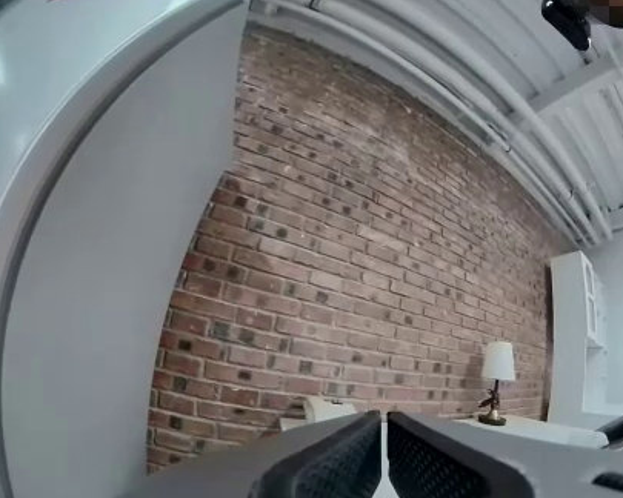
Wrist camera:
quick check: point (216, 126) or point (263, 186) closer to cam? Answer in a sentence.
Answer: In the depth comparison of point (216, 126) and point (263, 186), the closer one is point (216, 126).
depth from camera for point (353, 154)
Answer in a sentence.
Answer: In camera coordinates, point (353, 154) has a depth of 98.5 cm.
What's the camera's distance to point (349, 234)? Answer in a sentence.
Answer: The depth of point (349, 234) is 85.7 cm.
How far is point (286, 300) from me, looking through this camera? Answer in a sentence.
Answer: Point (286, 300) has a depth from the camera of 72.7 cm.
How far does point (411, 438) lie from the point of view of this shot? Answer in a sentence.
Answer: Relative to the camera, point (411, 438) sits at a depth of 6.4 cm.
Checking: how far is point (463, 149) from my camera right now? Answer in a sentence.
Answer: The range from the camera to point (463, 149) is 127.7 cm.
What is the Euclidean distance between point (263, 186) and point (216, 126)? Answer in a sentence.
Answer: The direct distance between point (263, 186) and point (216, 126) works out to 30.7 cm.
